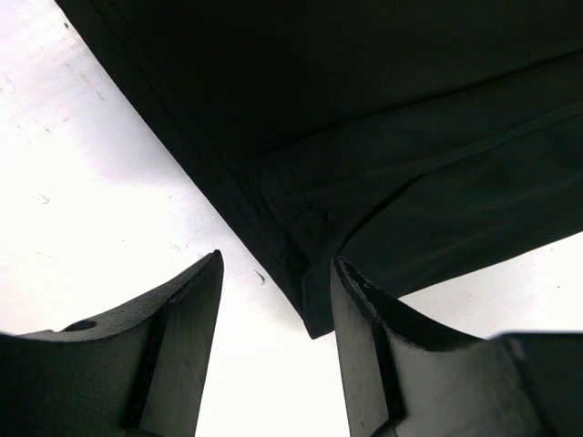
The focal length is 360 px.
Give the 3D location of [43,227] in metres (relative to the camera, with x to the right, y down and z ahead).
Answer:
(-0.123, 0.003, 0.176)

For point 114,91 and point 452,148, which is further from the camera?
point 452,148

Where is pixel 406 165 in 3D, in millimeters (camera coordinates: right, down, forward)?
(59, -28, 182)

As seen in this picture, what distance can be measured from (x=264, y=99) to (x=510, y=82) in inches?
4.62

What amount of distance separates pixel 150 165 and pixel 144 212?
2.7 cm

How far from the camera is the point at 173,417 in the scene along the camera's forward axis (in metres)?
0.091

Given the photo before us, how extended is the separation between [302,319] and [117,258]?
0.389 ft

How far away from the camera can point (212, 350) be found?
254mm

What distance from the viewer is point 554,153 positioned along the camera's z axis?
0.194 metres

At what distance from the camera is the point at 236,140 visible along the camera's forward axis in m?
0.164

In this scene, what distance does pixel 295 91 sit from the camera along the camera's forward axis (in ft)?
0.511

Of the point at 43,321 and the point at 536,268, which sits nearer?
the point at 43,321

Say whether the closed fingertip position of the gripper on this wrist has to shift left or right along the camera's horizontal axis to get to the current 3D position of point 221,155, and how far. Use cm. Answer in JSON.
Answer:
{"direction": "left", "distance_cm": 2.6}

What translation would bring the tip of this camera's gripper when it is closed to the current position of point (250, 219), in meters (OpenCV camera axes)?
(-0.015, -0.018, 0.039)

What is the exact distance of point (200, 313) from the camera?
115 millimetres

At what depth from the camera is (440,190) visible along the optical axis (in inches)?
7.65

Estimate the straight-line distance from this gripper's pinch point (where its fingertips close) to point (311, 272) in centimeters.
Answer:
6.7

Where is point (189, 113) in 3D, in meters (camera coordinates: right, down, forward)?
(-0.043, -0.047, 0.154)

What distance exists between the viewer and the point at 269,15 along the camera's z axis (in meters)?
0.137

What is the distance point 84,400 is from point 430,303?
253 millimetres

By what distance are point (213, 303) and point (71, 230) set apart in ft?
0.321

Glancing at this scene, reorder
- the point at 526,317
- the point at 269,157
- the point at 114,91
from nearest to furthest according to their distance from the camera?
the point at 114,91, the point at 269,157, the point at 526,317

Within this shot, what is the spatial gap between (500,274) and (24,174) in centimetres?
29.9

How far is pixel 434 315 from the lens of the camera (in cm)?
27.6

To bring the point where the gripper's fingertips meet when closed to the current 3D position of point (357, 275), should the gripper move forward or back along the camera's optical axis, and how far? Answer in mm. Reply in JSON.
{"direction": "back", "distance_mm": 29}

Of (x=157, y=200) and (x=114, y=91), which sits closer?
(x=114, y=91)

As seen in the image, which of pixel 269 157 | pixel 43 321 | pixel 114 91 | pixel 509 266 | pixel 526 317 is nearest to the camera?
pixel 114 91
